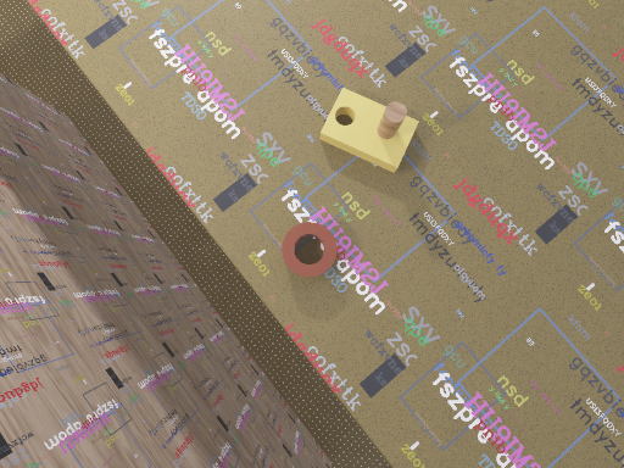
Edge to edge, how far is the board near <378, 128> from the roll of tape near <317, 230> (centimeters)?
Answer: 9.2 cm
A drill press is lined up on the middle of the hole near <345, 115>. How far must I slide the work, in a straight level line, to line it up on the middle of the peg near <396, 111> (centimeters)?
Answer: 4.8 cm
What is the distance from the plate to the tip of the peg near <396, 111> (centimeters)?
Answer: 4.0 cm
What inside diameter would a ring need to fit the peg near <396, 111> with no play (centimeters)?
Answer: 2.2 cm
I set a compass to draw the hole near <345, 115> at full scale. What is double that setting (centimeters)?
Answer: 2.2 cm
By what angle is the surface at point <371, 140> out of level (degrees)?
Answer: 0 deg
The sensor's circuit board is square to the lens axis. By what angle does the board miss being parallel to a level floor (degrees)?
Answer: 7 deg
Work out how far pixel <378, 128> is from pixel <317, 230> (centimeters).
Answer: 12.8 cm
